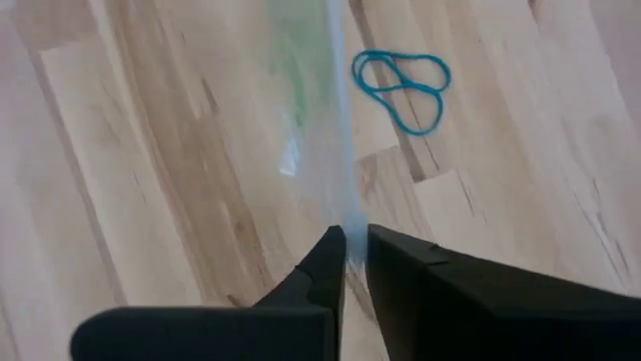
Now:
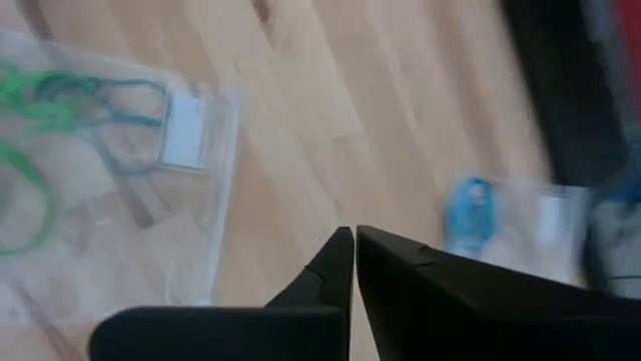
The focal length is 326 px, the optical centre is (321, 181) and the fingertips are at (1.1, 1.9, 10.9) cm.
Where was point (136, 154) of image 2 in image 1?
[417, 117]
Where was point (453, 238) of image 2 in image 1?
out of view
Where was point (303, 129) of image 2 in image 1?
[564, 107]
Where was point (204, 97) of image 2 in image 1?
[475, 73]
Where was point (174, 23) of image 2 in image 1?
[457, 11]
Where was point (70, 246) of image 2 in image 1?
[360, 188]
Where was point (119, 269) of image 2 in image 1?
[395, 213]
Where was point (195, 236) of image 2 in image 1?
[459, 195]
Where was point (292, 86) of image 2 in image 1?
[557, 63]
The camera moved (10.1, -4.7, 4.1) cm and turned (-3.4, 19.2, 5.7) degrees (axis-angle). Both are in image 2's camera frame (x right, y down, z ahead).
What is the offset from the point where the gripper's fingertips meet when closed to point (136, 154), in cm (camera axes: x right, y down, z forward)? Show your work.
Same point in image 1: (417, 117)
Lens distortion: small
Without the rotation = (417, 117) rotated by (3.4, -19.2, -5.7) degrees = (298, 96)
Parallax in x = 298 - 136 = 162 px
Pixels from centre = 298 - 321 = -23 px
Depth = (focal length * move right - pixels from centre * move ahead) / parallax = (326 * 10.1 - (-23) * 4.1) / 162 = (3292.6 - (-94.3)) / 162 = 3386.9 / 162 = 20.9 cm
Right of the camera = (x - centre x) * depth / focal length = (136 - 321) * 20.9 / 326 = -11.9 cm
Down from the camera = (y - centre y) * depth / focal length = (154 - 181) * 20.9 / 326 = -1.7 cm
Offset = (right, down, depth) - fingertips = (-11.9, -1.7, 20.9) - (1.1, 1.9, 10.9) = (-13.0, -3.6, 10.0) cm
Between the fingers? no
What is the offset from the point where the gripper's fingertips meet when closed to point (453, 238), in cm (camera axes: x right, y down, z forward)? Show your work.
Same point in image 1: out of view, so can't triangulate
Depth: about 29.2 cm
Right of the camera = (x - centre x) * depth / focal length = (453 - 321) * 29.2 / 326 = 11.8 cm
Down from the camera = (y - centre y) * depth / focal length = (238 - 181) * 29.2 / 326 = 5.1 cm
Offset = (right, down, depth) - fingertips = (11.8, 5.1, 29.2) - (1.1, 1.9, 10.9) = (10.7, 3.2, 18.3) cm
Between the fingers? no
